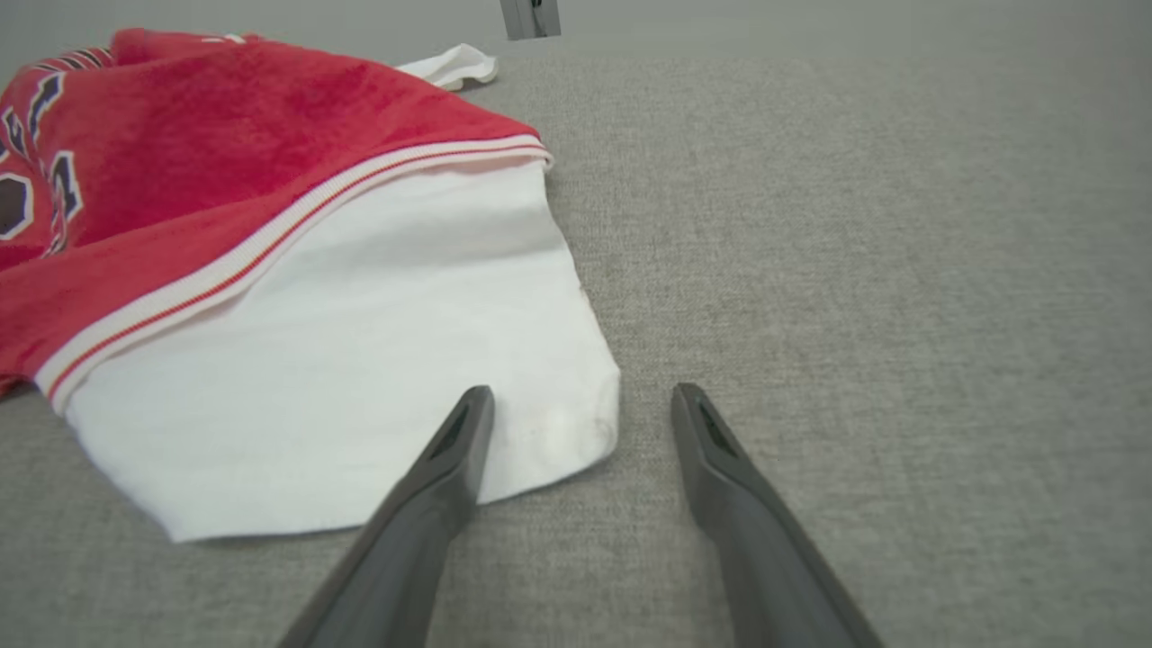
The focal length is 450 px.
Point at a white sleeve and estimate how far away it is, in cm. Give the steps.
Location: (360, 360)
Edges: (99, 467), (582, 291)
Span in pixels = √((582 − 99)² + (467 − 291)²) = 514 px
Actual span ≈ 12.2 cm
Depth = focal length × actual span / span in pixels = 450 × 12.2 / 514 = 10.7 cm
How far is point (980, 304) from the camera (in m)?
0.11
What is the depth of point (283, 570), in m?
0.09
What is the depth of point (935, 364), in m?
0.10
